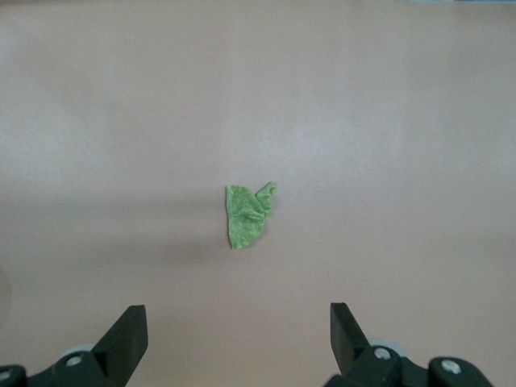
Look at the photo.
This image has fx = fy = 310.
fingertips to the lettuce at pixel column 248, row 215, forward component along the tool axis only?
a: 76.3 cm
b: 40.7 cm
b
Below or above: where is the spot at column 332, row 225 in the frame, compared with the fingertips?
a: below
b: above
b
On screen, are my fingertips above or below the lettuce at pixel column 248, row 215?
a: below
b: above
a
